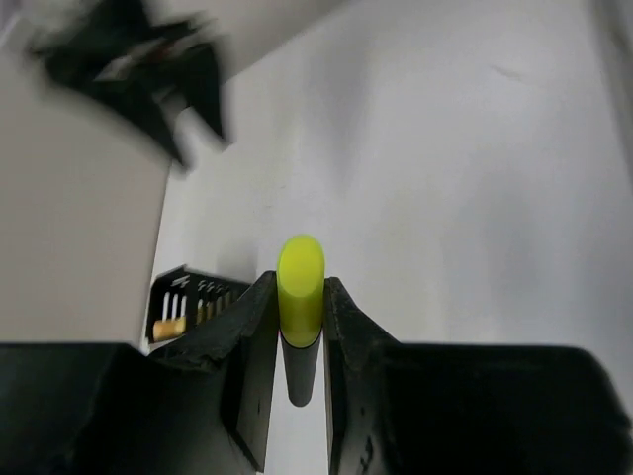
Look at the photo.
The spot at pixel (246,222) appears at a camera distance of 57.6 centimetres.
The spot at pixel (163,72) and the spot at pixel (546,75) differ in depth, and the closer of them is the spot at pixel (163,72).
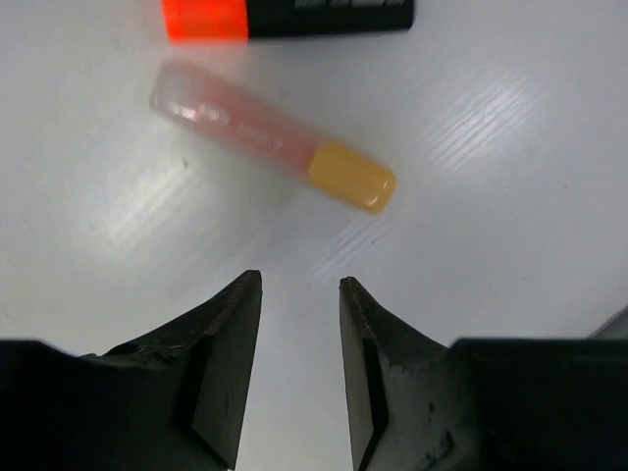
The spot at pixel (568,109) appears at a camera distance of 20.6 centimetres.
The spot at pixel (153,173) and the spot at pixel (606,300) differ in depth, and the closer of them is the spot at pixel (153,173).
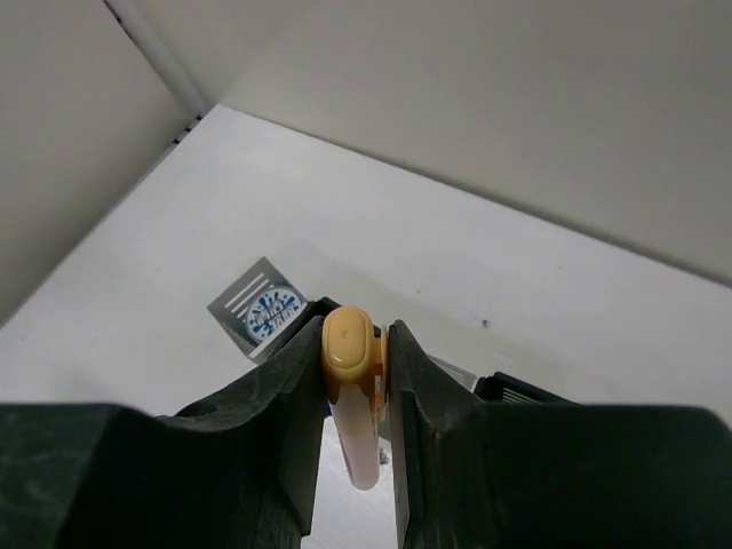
The spot at pixel (182,18) appears at a camera distance of 60.1 centimetres.
The spot at pixel (595,133) and the spot at pixel (317,331) differ in depth, and the closer of them is the spot at pixel (317,331).
